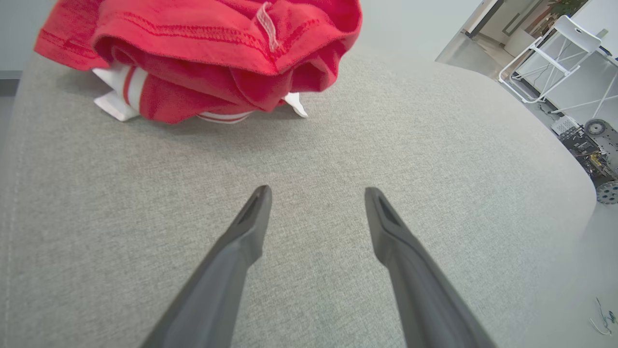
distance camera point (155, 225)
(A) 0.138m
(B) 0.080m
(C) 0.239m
(A) 0.138m
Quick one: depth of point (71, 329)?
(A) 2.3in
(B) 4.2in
(B) 4.2in
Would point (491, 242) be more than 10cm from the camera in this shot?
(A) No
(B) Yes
(B) Yes
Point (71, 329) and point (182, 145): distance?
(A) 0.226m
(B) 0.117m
(B) 0.117m
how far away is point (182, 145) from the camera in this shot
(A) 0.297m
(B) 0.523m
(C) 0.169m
(C) 0.169m
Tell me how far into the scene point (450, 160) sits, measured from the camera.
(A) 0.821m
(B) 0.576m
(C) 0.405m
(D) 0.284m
(D) 0.284m
